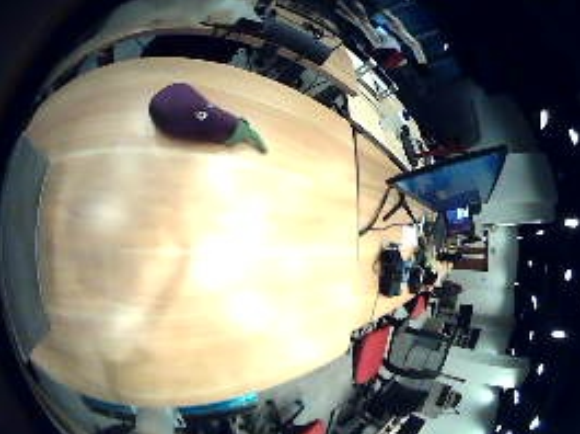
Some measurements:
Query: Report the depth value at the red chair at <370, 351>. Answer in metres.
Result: around 1.008 m
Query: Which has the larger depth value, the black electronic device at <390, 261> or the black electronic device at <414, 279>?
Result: the black electronic device at <414, 279>
